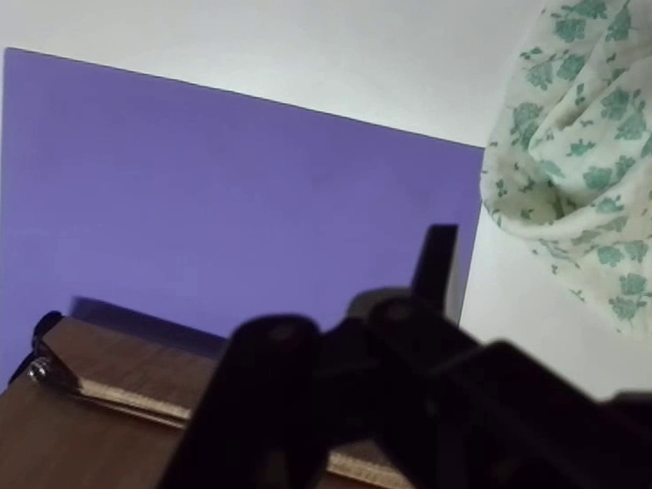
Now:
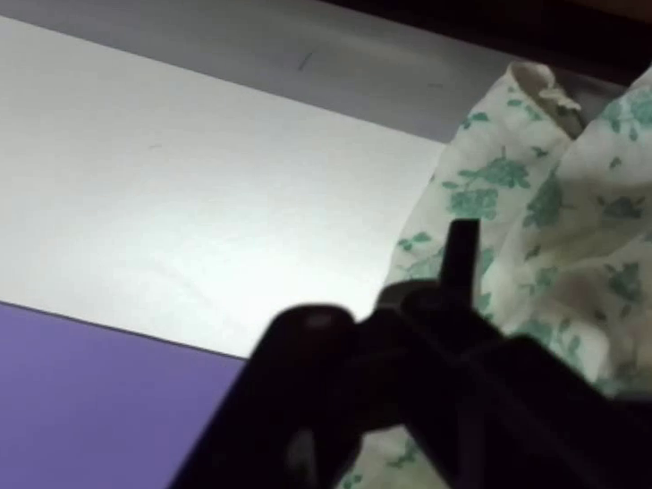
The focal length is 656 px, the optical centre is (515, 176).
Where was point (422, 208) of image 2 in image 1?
[536, 32]
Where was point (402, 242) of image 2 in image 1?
[523, 54]
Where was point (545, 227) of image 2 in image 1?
[619, 41]
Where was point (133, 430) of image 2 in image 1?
[342, 180]
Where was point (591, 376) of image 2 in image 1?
out of view
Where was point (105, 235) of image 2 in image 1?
[320, 51]
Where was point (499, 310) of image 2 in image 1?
[589, 94]
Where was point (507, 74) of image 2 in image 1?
out of view
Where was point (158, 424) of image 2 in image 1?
[358, 176]
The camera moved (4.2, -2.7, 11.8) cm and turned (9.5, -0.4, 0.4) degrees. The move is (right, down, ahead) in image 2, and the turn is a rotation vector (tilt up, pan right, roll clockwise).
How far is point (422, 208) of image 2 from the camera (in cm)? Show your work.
Match in image 1: (536, 32)
Lens distortion: small
With the camera's turn undone = (536, 32) rotated by (-9.5, 0.4, -0.4) degrees = (539, 143)
Shift in x = 539 - 422 = 117 px
Pixels from centre = 539 - 515 = 24 px
Depth = (focal length * move right - pixels from centre * move ahead) / shift = (656 * 4.2 - 24 * 11.8) / 117 = (2755.2 - 283.2) / 117 = 2472 / 117 = 21.1 cm
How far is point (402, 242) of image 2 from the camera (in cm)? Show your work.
Match in image 1: (523, 54)
Lens distortion: small
With the camera's turn undone = (523, 54) rotated by (-9.5, 0.4, -0.4) degrees = (527, 164)
Shift in x = 527 - 402 = 125 px
Pixels from centre = 527 - 515 = 12 px
Depth = (focal length * move right - pixels from centre * move ahead) / shift = (656 * 4.2 - 12 * 11.8) / 125 = (2755.2 - 141.6) / 125 = 2613.6 / 125 = 20.9 cm
